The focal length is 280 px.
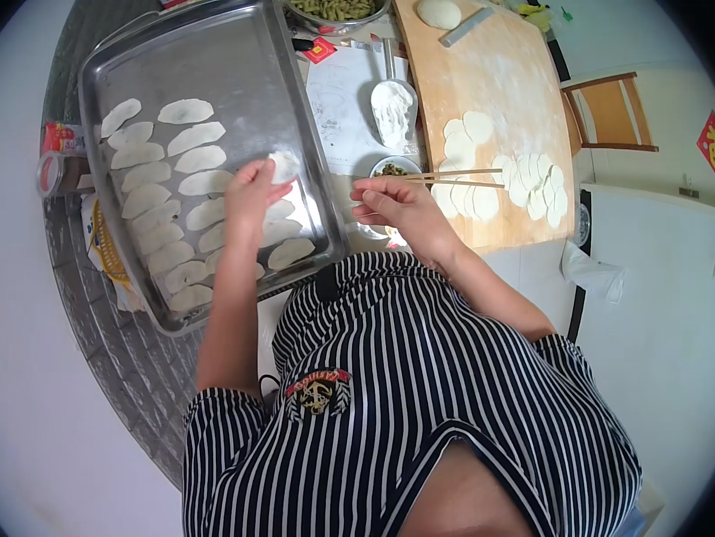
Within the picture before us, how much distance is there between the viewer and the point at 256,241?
1.119 feet

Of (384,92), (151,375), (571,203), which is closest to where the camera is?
(384,92)

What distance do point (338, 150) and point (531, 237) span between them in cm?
55.2

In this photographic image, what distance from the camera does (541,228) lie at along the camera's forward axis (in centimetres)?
64.2

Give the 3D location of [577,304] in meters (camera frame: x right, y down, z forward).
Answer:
(2.012, 0.305, 1.886)

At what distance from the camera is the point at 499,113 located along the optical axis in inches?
20.70

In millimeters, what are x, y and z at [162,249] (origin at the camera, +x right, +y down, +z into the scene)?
(-352, -38, 405)

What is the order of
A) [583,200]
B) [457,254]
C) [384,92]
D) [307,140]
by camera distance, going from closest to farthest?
[457,254], [307,140], [384,92], [583,200]

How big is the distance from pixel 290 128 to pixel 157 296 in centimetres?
39.9

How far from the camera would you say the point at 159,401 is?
54.1 centimetres

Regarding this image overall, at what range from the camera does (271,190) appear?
391 mm

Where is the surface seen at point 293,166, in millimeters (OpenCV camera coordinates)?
(-96, -156, 390)

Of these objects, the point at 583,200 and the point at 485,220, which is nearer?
the point at 485,220

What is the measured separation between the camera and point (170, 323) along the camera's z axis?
412mm

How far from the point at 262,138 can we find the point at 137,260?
1.060ft

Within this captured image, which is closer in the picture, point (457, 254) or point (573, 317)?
point (457, 254)

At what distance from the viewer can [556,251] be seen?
172.3 centimetres

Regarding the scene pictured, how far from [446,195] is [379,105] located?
0.239m

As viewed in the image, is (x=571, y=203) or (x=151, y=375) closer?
(x=151, y=375)

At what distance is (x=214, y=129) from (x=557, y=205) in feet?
2.883

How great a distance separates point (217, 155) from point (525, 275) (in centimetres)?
195.5

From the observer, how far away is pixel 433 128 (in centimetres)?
50.8

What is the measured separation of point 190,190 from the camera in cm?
40.4
